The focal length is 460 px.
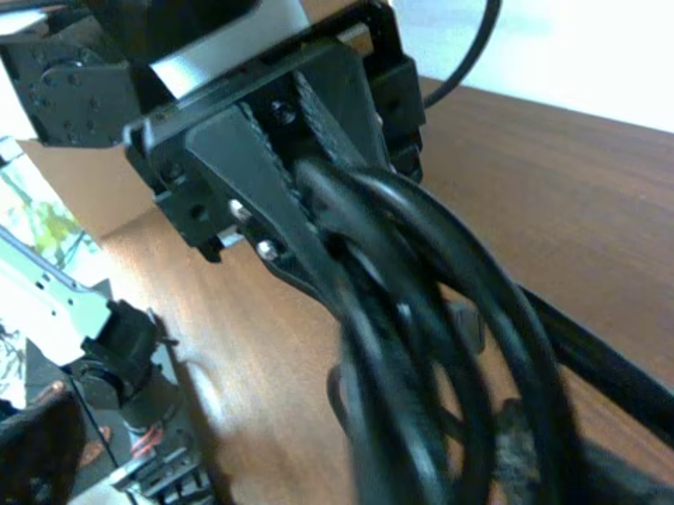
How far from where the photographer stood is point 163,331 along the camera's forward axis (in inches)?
25.59

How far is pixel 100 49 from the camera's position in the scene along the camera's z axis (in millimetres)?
207

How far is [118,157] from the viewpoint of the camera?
886 mm

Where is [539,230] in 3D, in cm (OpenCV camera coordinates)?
(25.5, -2.8, 60.2)

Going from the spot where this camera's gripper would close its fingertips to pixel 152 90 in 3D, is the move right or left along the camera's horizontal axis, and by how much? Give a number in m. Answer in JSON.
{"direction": "left", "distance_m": 0.082}

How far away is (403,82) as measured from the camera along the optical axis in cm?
16.6

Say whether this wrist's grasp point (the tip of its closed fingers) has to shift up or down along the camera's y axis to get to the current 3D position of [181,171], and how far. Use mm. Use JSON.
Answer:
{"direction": "up", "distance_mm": 61}

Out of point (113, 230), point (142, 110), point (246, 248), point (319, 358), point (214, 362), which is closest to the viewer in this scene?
point (142, 110)

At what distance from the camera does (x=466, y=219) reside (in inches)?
25.84

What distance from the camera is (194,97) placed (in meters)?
0.148

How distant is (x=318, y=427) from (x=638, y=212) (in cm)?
45.9

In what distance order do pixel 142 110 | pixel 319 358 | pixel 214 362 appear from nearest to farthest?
pixel 142 110, pixel 319 358, pixel 214 362

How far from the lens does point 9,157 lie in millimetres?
1231

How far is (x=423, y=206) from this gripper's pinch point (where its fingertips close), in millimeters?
51

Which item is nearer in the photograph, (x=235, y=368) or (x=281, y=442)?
(x=281, y=442)

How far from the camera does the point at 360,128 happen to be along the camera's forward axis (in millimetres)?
133

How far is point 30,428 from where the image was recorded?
0.071 meters

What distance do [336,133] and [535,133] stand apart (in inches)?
28.97

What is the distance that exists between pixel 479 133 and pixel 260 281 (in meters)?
0.461

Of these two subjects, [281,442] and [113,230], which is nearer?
[281,442]

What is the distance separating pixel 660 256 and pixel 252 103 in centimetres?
54.4

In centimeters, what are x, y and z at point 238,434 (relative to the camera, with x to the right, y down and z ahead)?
(-10.9, 19.9, 49.1)

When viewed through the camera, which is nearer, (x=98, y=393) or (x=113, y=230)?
(x=98, y=393)

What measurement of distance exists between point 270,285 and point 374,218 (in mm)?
585

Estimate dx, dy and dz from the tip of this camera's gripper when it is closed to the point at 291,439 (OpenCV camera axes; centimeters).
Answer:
(-3.9, 16.0, 37.6)

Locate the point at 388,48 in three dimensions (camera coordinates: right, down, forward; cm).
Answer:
(1.7, -7.1, 15.9)

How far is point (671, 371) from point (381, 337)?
1.480 feet
